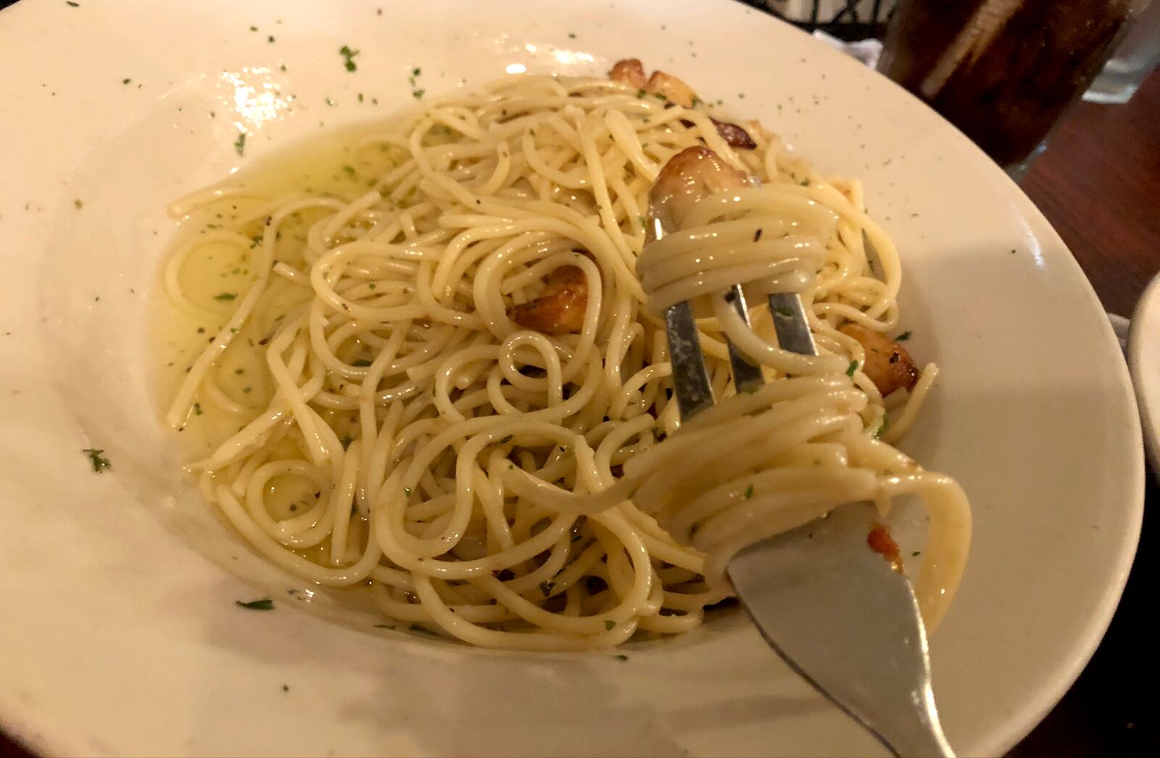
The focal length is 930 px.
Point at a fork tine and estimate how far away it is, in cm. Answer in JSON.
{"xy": [687, 361], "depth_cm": 16.6}
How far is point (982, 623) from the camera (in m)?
0.189
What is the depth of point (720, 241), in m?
0.175
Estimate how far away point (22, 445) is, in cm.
20.0
